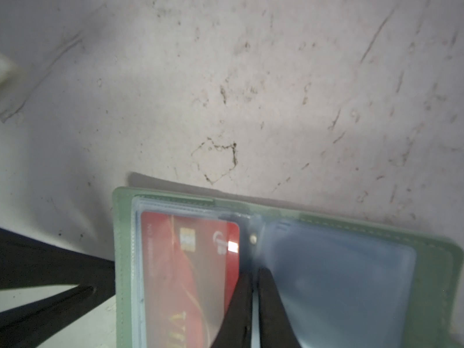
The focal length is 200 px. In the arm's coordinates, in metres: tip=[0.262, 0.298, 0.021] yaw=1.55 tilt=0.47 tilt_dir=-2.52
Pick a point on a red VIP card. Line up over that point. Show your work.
Red VIP card: at (189, 247)
Spot straight below the gripper: (257, 274)
Offset right in the picture ≈ -0.035 m
Offset up in the picture ≈ 0.011 m
Picture right, in the arm's axes = (cos(yaw), sin(yaw)) = (cos(1.55), sin(1.55)) = (0.021, 1.000)
Picture up, in the arm's axes = (-sin(yaw), cos(yaw)) = (-1.000, 0.021)
Move = offset right × picture right + offset up × picture up = -0.035 × (0.021, 1.000) + 0.011 × (-1.000, 0.021) = (-0.012, -0.035) m
Target = tip + move = (0.262, 0.298) + (-0.012, -0.035) = (0.250, 0.263) m
Length of the move = √((-0.012)² + (-0.035)²) = 0.037 m
Already lined up (within 0.02 m)? 0.037 ≥ 0.02, so no
